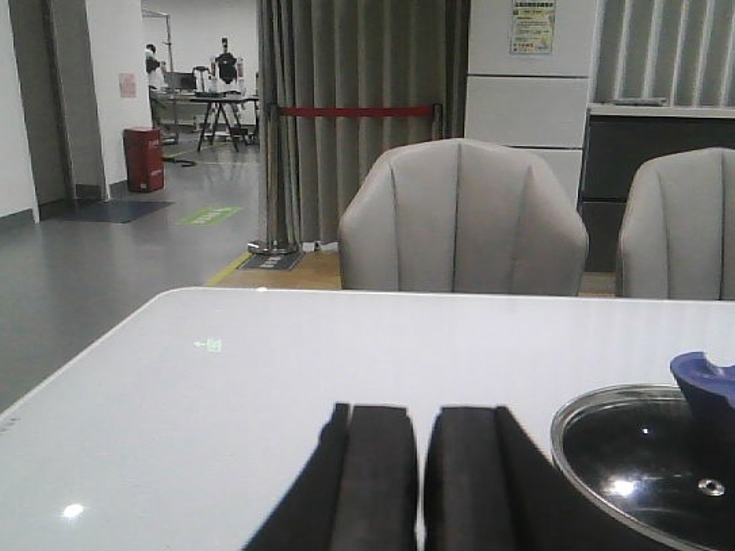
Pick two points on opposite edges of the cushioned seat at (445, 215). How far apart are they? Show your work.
Real size ~ 44.8 cm
Edge pixels: (344, 213), (580, 219)
Apparent size = sqrt((580 - 344)**2 + (219 - 213)**2) = 236 px
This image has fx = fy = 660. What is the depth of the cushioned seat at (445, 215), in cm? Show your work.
Depth = focal length * real size / apparent size = 660 * 44.8 / 236 = 125.3 cm
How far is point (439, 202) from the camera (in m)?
1.353
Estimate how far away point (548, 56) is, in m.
3.033
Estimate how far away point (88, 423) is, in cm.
53.7
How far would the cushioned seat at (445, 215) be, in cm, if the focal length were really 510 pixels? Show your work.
Depth = focal length * real size / apparent size = 510 * 44.8 / 236 = 96.8 cm
